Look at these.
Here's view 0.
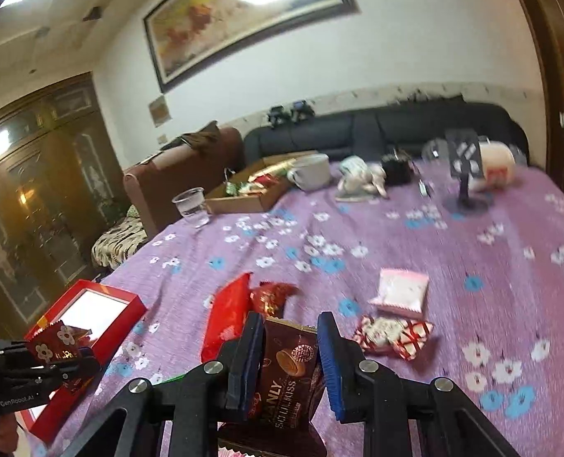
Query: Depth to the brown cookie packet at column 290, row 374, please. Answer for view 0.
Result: 0.3 feet
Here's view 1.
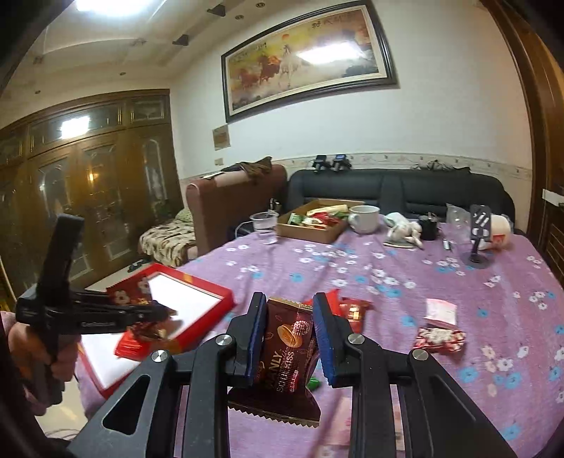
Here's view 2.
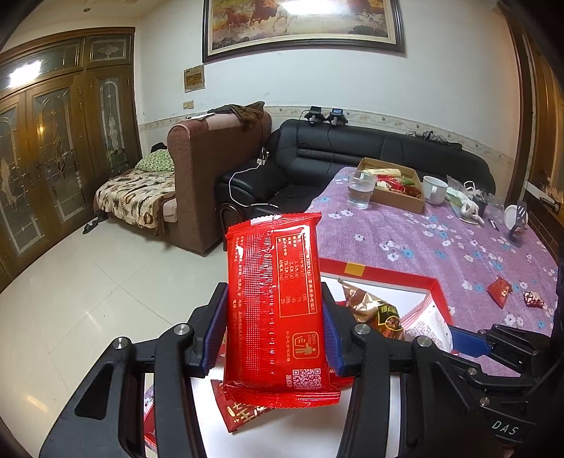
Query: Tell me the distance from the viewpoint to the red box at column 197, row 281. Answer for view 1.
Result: 1.2 feet
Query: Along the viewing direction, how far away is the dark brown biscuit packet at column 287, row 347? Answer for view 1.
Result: 0.3 feet
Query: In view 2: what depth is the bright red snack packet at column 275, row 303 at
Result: 0.3 feet
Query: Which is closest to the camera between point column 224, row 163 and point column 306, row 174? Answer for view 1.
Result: point column 306, row 174
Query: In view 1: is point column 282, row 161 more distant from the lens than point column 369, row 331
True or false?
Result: true
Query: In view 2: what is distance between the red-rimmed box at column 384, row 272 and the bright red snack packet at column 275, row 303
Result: 0.7 feet
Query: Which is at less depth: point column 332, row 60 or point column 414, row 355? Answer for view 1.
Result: point column 414, row 355
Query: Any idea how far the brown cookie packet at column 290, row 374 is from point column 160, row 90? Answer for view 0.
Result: 9.1 feet
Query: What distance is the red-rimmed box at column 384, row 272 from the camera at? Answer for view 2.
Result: 0.8 feet
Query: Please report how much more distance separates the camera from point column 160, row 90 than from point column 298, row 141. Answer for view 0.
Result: 1.8 feet
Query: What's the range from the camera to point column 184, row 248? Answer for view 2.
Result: 5.0 feet
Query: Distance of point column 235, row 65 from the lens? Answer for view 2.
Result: 5.3 feet
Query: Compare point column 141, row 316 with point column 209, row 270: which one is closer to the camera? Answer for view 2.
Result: point column 141, row 316
